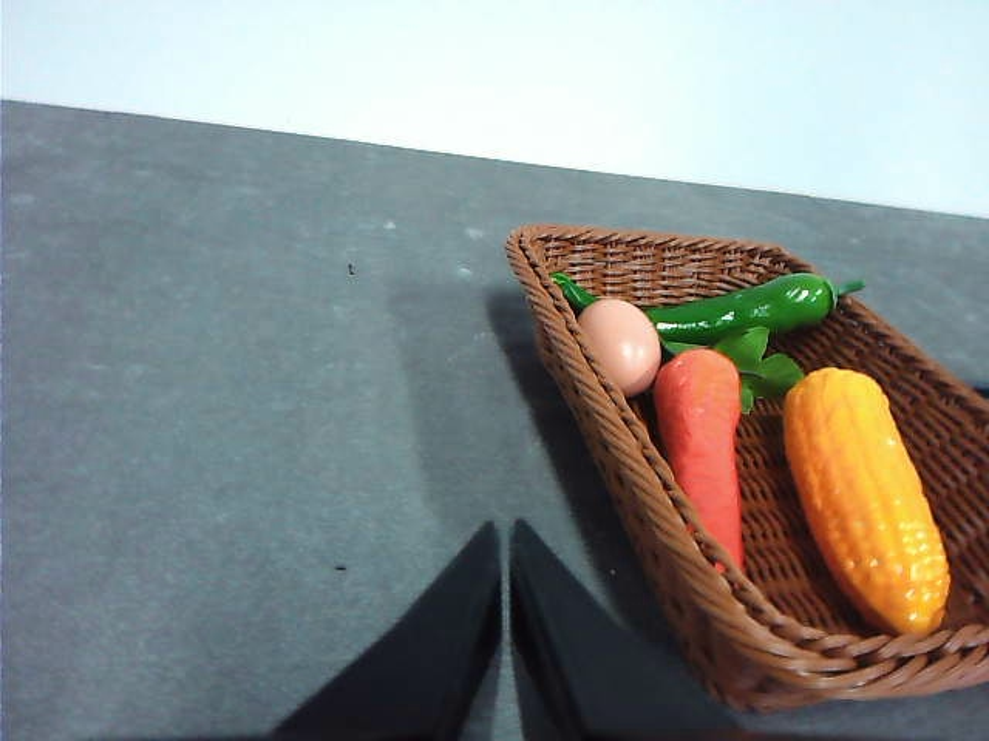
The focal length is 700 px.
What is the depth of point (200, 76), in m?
0.637
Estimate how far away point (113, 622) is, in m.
0.228
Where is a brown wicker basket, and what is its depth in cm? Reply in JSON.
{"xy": [770, 633], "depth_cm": 18.8}
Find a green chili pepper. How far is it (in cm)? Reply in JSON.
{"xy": [798, 300], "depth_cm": 39.6}
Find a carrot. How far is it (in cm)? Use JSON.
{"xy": [696, 389], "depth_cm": 31.9}
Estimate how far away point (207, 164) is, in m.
0.575
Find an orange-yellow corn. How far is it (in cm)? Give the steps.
Position in the image: (863, 500)
Edges: (810, 523), (920, 482)
Size in pixels = sqrt((920 - 810)^2 + (523 - 482)^2) = 117 px
True size ≈ 4.4 cm
Distance from the camera = focal length * true size / size in pixels = 700 * 4.4 / 117 = 26.3 cm
